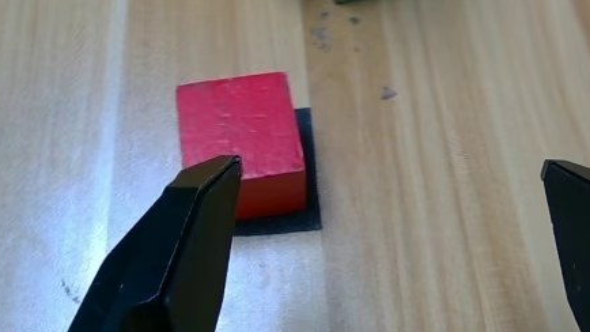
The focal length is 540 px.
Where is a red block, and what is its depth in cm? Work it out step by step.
Location: (238, 136)
Edges: (232, 78), (251, 218)
Size in the image = √((251 − 232)² + (218 − 78)²) = 141 px
True size ≈ 5.1 cm
Distance from the camera = focal length × true size / size in the image = 540 × 5.1 / 141 = 19.5 cm
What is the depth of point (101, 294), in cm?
7.9
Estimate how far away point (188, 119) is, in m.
0.18
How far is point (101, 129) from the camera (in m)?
0.21
